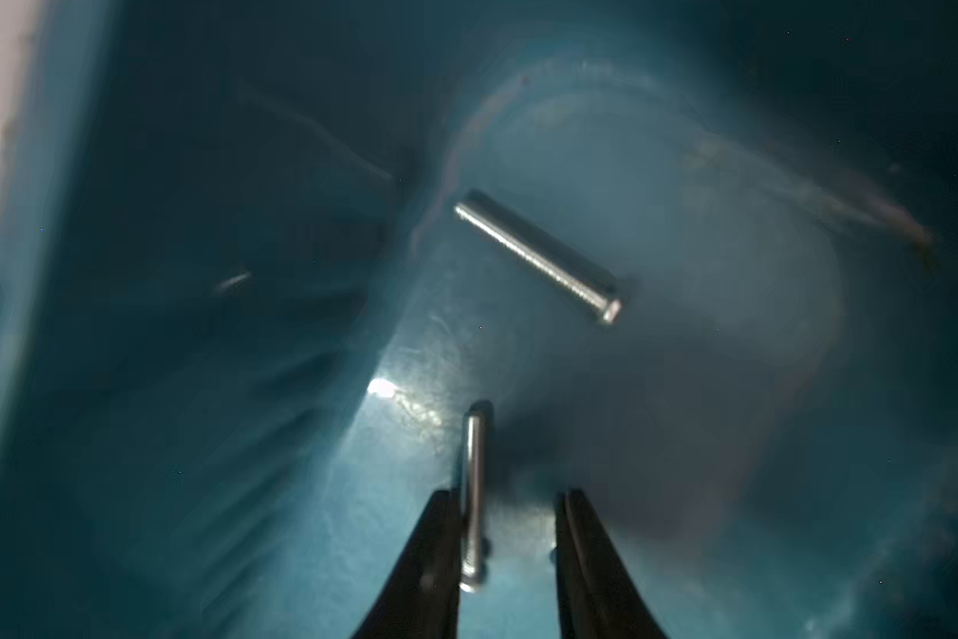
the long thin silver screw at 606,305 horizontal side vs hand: right
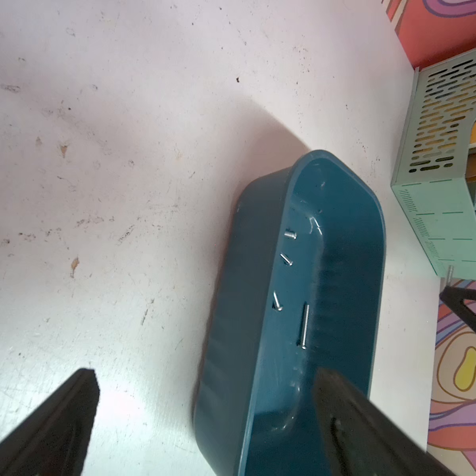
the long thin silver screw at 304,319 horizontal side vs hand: right
